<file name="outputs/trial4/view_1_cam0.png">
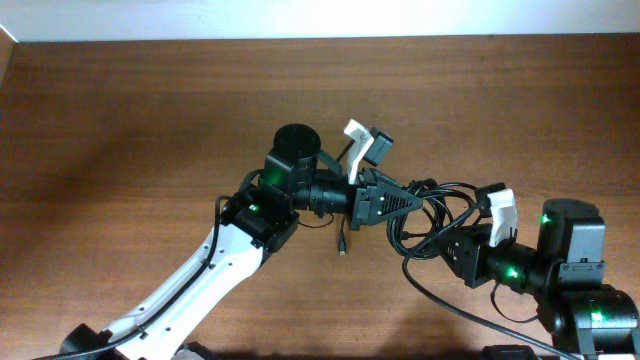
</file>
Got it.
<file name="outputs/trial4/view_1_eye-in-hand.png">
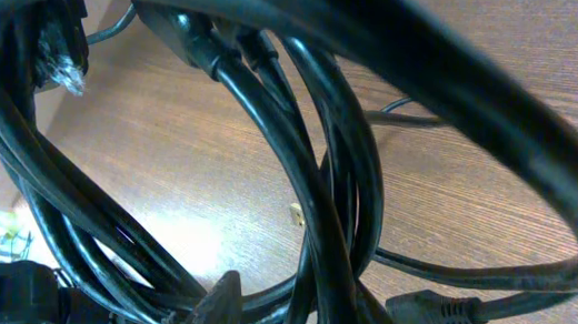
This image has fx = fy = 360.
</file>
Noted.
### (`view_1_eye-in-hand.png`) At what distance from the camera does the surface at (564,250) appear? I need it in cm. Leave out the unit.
24.8

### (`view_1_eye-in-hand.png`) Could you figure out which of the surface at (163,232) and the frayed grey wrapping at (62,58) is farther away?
surface at (163,232)

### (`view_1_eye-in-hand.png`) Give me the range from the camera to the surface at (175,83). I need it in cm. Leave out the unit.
59.9

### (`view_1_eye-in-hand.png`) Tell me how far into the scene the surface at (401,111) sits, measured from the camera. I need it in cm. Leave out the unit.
35.1

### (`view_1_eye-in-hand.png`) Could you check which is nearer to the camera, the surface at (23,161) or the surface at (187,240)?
surface at (23,161)

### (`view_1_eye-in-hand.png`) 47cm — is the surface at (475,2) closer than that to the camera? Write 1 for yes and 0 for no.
1

